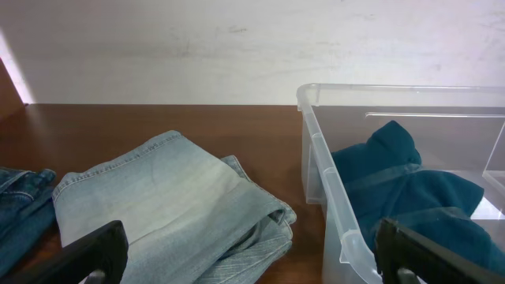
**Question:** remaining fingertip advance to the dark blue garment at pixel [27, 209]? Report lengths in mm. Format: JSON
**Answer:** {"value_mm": 147}

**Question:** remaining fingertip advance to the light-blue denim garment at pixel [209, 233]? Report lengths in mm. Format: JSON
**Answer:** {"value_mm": 111}

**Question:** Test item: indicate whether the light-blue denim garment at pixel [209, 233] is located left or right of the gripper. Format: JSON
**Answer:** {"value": "left"}

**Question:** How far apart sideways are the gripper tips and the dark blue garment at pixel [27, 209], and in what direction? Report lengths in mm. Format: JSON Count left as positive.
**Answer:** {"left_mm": 249}

